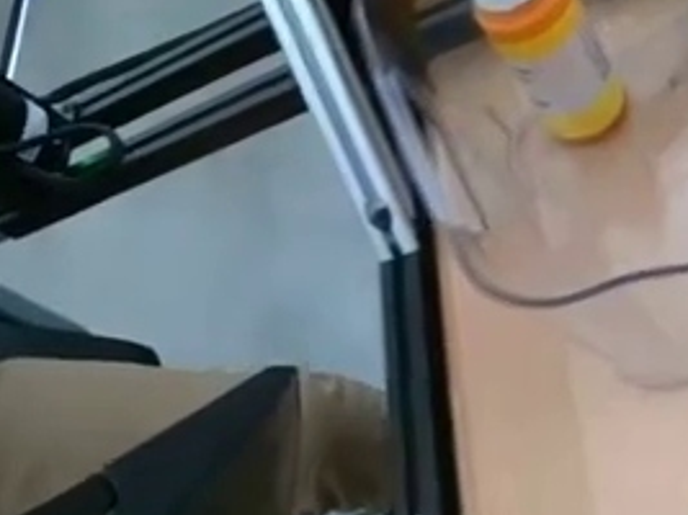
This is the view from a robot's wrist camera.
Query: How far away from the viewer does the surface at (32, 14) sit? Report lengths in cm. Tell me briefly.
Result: About 261.8 centimetres from the camera.
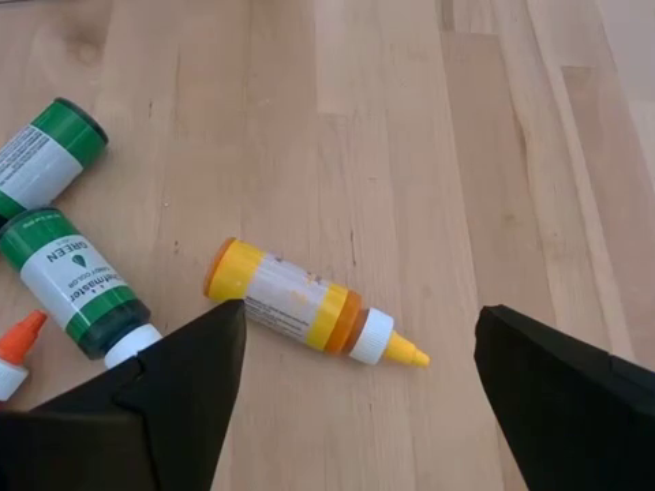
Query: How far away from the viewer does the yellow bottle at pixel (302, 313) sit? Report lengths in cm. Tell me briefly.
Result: About 21.6 centimetres from the camera.
